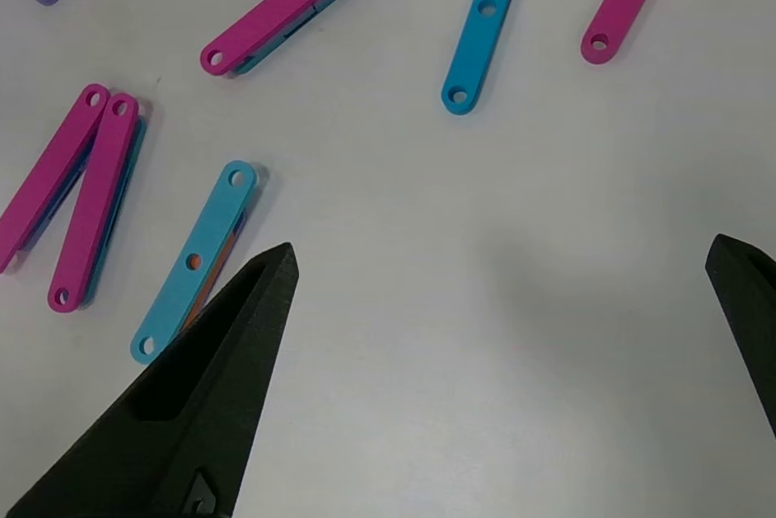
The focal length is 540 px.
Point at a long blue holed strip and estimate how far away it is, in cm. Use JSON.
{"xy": [217, 228], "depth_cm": 28.4}
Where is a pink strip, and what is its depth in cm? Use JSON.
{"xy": [30, 203], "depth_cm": 30.7}
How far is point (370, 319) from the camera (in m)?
0.273
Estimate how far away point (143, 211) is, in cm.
30.7
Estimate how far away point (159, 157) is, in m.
0.311
